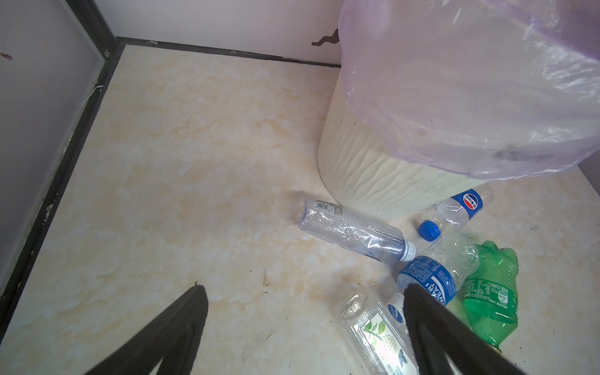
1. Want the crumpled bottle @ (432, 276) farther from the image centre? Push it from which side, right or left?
Left
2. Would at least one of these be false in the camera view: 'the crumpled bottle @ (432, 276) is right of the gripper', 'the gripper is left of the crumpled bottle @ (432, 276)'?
No
